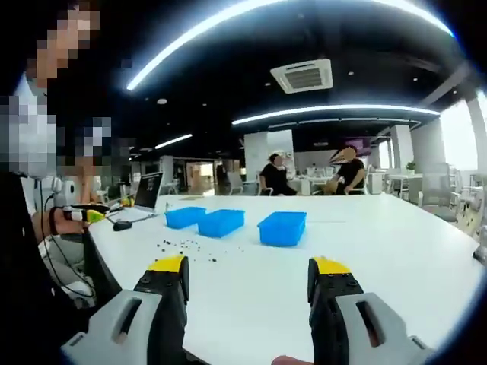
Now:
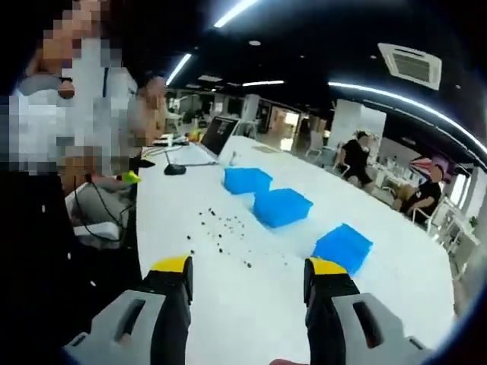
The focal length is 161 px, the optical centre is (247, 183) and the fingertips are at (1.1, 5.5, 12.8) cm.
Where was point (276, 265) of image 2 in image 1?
[236, 254]
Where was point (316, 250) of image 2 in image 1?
[261, 231]
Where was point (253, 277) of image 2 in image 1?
[221, 267]
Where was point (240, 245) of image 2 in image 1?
[200, 253]
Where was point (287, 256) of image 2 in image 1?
[242, 246]
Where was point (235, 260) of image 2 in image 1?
[201, 262]
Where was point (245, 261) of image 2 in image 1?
[209, 259]
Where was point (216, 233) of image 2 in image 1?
[177, 252]
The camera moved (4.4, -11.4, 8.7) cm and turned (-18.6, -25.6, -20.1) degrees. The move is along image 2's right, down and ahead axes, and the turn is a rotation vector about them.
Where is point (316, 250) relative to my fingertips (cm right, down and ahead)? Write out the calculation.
Match in image 1: (261, 231)
Lens distortion: too large to triangulate
Depth ~ 31.6 cm
Right of the camera ~ 15.6 cm
Down from the camera ~ 15.1 cm
From the fingertips = (right, down, depth) - fingertips = (15.6, 15.1, 31.6) - (1.1, 5.5, 12.8) = (14.5, 9.6, 18.8) cm
Between the fingers? no
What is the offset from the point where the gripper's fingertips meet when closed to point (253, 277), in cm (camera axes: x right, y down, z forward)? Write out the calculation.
Match in image 1: (221, 267)
Lens distortion: too large to triangulate
Depth ~ 27.3 cm
Right of the camera ~ 1.1 cm
Down from the camera ~ 18.3 cm
From the fingertips = (right, down, depth) - fingertips = (1.1, 18.3, 27.3) - (1.1, 5.5, 12.8) = (0.0, 12.8, 14.5) cm
Between the fingers? no
